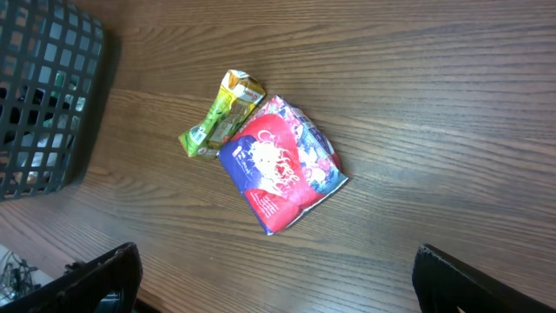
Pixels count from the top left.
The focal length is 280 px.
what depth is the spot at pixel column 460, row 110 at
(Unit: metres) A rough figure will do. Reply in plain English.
Seen from the camera, the spot at pixel column 460, row 110 lies at a depth of 0.31 metres.

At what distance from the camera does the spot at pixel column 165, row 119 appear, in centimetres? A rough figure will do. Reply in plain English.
The camera is separated from the spot at pixel column 165, row 119 by 50 centimetres.

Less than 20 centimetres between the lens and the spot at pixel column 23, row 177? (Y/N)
N

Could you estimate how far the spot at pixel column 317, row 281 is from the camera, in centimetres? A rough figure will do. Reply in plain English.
The estimated depth of the spot at pixel column 317, row 281 from the camera is 37 centimetres.

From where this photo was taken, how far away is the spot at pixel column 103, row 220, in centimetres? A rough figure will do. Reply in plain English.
Along the camera's viewing axis, the spot at pixel column 103, row 220 is 55 centimetres out.

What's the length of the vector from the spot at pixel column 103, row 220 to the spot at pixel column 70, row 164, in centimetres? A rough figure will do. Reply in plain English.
The real-world distance between the spot at pixel column 103, row 220 and the spot at pixel column 70, row 164 is approximately 13 centimetres.

